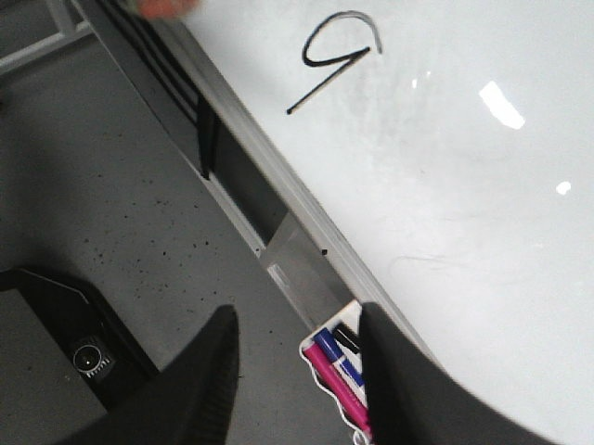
Input: The distance from the gripper fingertips to the marker at <351, 403> is what?
Output: 34.2 cm.
